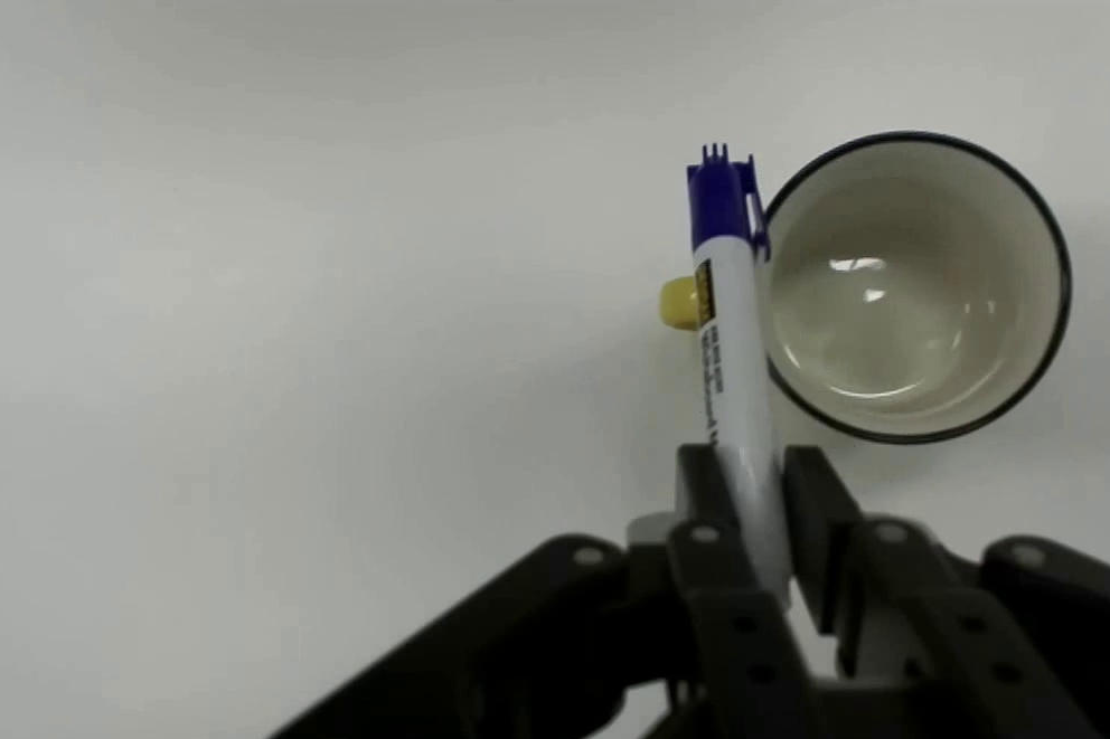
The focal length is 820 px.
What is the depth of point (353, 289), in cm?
37.6
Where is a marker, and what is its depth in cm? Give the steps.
Location: (730, 236)
Edge pixels: (703, 376), (767, 372)
Span in pixels = √((767 − 703)² + (376 − 372)²) = 64 px
Real span ≈ 1.4 cm
Distance = focal length × real span ÷ span in pixels = 820 × 1.4 ÷ 64 = 17.9 cm
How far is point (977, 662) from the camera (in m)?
0.092
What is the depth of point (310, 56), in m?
0.377
